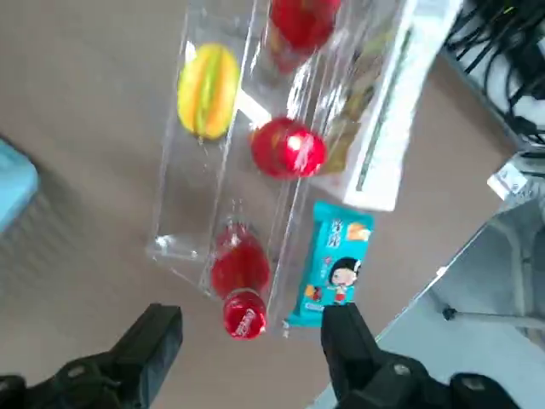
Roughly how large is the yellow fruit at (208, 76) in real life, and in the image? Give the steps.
Physical size ≈ 10.4 cm
Opposite edges: (198, 136), (215, 43)
Apparent size = √((215 - 198)² + (136 - 43)²) = 95 px
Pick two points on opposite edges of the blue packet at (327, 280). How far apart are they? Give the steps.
Physical size ≈ 11.2 cm
Opposite edges: (316, 326), (345, 209)
Apparent size = √((345 - 316)² + (326 - 209)²) = 121 px
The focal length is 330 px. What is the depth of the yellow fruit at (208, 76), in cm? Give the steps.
Distance = focal length · physical size / apparent size = 330 · 10.4 / 95 = 36.1 cm
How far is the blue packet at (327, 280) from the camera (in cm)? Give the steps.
Distance = focal length · physical size / apparent size = 330 · 11.2 / 121 = 30.5 cm
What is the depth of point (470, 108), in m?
0.47
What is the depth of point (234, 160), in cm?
44.3
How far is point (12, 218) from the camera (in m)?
0.42
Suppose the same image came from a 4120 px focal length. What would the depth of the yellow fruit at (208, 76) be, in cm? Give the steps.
Distance = focal length · physical size / apparent size = 4120 · 10.4 / 95 = 451.0 cm
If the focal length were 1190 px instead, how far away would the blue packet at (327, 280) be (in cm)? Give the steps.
Distance = focal length · physical size / apparent size = 1190 · 11.2 / 121 = 110.1 cm
